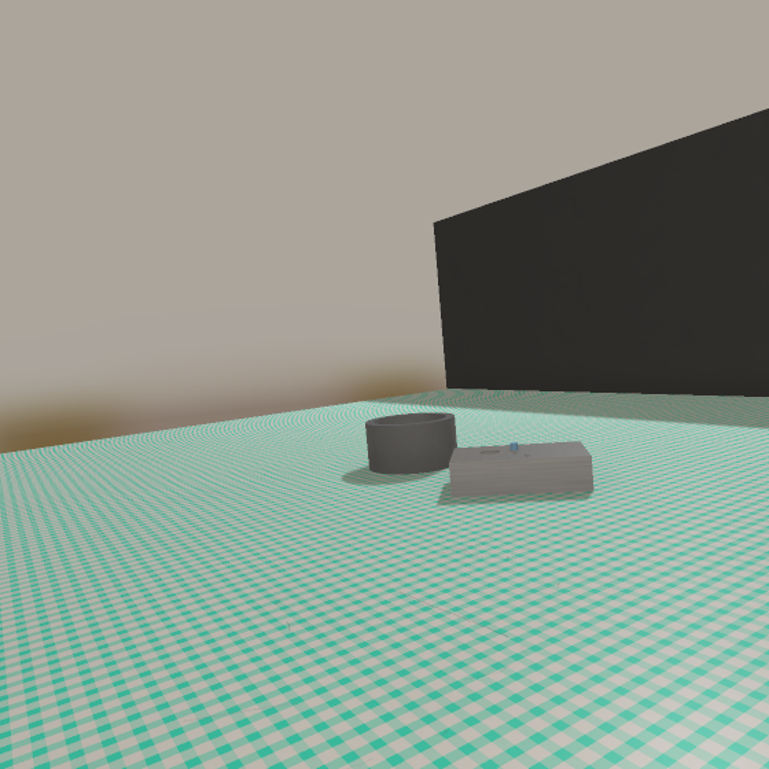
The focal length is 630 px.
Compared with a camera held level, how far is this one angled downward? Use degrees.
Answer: About 4 degrees.
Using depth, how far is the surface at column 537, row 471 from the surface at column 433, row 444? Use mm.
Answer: About 138 millimeters.
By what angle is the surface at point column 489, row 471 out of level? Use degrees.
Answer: About 90 degrees.
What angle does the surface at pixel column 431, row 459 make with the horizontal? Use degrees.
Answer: About 90 degrees.
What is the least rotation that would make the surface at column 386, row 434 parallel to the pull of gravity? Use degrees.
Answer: About 0 degrees.
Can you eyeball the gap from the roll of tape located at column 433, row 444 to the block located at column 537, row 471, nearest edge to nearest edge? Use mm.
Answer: About 43 millimeters.
